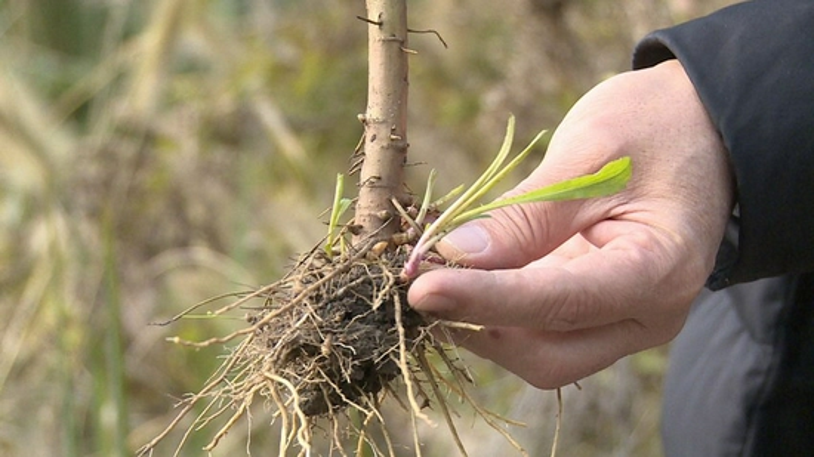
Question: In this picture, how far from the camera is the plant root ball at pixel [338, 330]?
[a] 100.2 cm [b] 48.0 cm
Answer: b

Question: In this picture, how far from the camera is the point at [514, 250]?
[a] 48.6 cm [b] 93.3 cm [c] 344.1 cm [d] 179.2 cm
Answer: a

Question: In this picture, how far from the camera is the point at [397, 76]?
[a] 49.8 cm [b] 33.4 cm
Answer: a

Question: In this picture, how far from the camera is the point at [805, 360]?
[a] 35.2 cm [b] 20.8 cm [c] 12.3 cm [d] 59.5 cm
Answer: d

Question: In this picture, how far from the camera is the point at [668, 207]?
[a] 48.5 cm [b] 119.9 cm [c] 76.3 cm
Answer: a

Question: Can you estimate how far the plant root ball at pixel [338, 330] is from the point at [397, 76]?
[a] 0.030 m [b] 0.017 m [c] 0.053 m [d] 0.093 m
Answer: d

